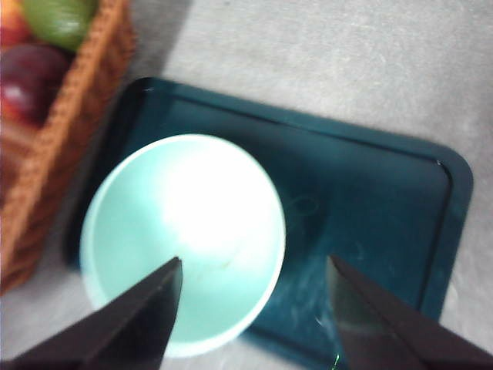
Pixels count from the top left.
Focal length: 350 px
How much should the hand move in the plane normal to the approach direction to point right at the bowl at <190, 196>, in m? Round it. Move 0.05 m left and 0.03 m down.
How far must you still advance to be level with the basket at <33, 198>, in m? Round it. That'd be 0.11 m.
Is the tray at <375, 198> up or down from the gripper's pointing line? The gripper should go down.
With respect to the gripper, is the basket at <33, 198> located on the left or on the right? Hmm, left.
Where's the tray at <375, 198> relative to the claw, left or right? Pretty sure it's right.
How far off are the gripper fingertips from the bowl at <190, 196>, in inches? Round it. I estimate 6 in.
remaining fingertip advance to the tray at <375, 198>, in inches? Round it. Roughly 4 in.
